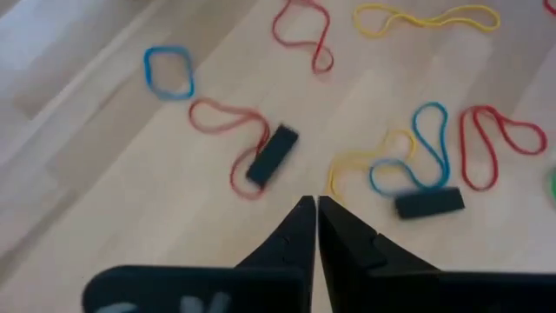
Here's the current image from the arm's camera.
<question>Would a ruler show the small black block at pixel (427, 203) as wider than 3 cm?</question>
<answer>no</answer>
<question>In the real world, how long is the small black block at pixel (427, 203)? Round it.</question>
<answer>about 6 cm</answer>
